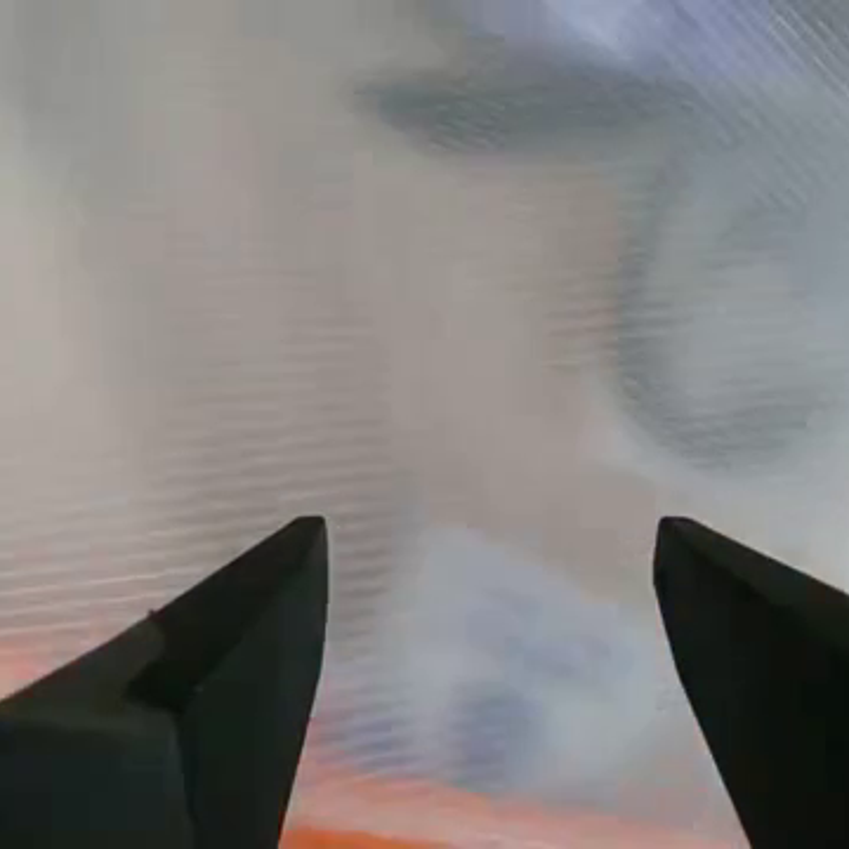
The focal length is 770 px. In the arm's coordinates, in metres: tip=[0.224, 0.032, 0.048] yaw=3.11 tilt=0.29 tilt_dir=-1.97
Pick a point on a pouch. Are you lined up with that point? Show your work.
Pouch: at (380, 307)
Spot straight below the gripper: (446, 480)
Gap right in the image ≈ -0.014 m
Gap up in the image ≈ 0.039 m
Image right, in the arm's axes = (cos(yaw), sin(yaw)) = (cos(3.11), sin(3.11)) = (-1.000, 0.032)
Image up, in the arm's axes = (-sin(yaw), cos(yaw)) = (-0.032, -1.000)
Move = gap right * image right + gap up * image up = -0.014 * (-1.000, 0.032) + 0.039 * (-0.032, -1.000) = (0.013, -0.039) m
Target = tip + move = (0.224, 0.032) + (0.013, -0.039) = (0.237, -0.007) m
Distance to move = sqrt(0.013^2 + (-0.039)^2) = 0.041 m
Lined up (within 0.02 m)? 0.041 >= 0.02, so no
